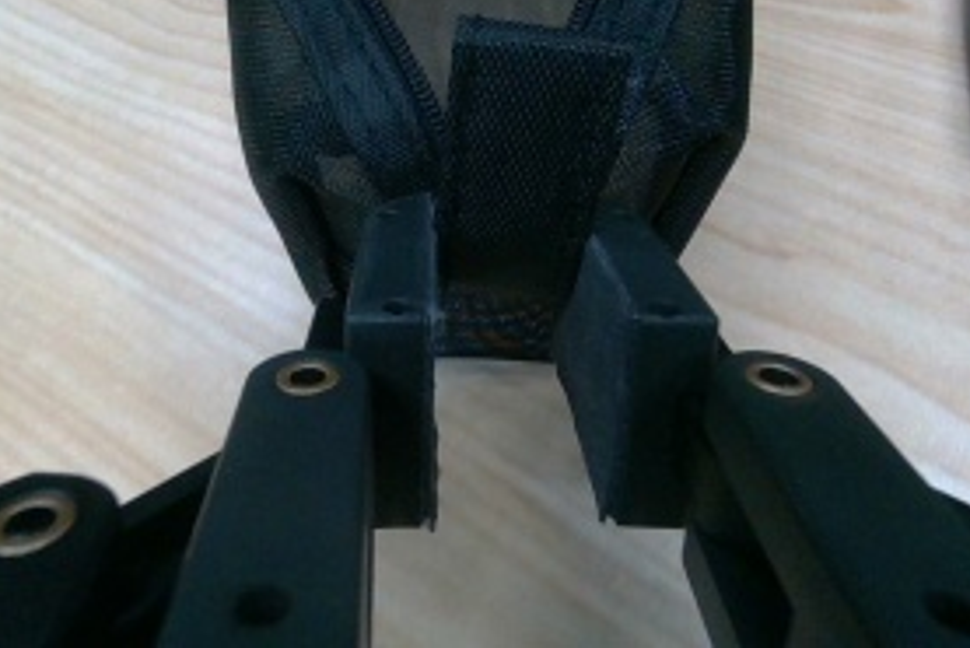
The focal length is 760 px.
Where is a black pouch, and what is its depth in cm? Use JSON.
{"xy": [551, 110], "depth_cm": 7.8}
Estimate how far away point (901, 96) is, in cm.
18.3
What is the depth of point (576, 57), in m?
0.075
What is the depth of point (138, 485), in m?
0.136
